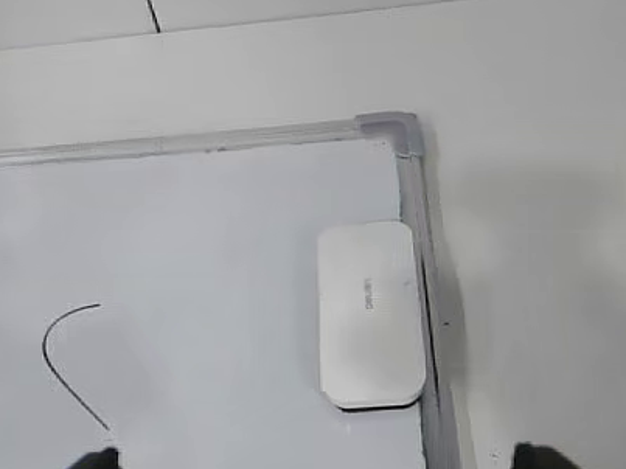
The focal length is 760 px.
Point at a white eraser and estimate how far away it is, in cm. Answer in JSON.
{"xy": [373, 367], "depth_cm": 44.0}
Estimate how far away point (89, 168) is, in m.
0.584
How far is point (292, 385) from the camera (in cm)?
46.8
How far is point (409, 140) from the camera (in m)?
0.562
